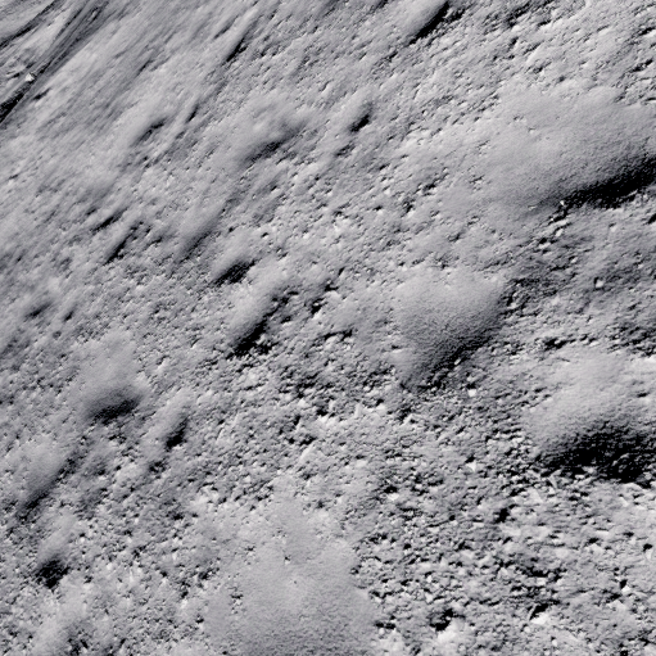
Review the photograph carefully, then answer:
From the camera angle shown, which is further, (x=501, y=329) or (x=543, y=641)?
(x=501, y=329)

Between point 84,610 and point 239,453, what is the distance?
2492mm

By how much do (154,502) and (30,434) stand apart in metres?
3.40

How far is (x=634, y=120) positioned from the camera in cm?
315

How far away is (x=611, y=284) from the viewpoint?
282cm

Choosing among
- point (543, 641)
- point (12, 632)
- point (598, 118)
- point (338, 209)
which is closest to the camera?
point (543, 641)

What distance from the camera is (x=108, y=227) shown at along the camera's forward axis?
7690mm

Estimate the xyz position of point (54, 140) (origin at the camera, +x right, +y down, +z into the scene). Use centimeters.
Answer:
(-819, -561, 1219)

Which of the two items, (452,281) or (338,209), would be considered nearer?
(452,281)

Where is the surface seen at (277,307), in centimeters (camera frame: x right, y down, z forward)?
(-55, -22, 445)

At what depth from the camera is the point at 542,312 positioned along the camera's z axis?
299 cm

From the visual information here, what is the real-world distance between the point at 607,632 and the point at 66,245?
993 cm

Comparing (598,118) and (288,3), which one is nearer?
(598,118)

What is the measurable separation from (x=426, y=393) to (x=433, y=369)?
0.20 metres

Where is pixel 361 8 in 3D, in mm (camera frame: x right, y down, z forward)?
(452, -4350, 5604)

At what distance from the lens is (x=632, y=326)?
267cm

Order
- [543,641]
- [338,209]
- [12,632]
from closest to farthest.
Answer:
[543,641] → [338,209] → [12,632]

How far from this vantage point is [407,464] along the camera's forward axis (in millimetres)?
3101

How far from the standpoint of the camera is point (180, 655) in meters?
3.52

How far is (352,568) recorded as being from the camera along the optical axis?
3.04m

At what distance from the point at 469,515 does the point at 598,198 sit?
8.13 feet

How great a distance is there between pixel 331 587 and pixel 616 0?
536cm

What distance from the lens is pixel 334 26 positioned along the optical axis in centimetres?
582
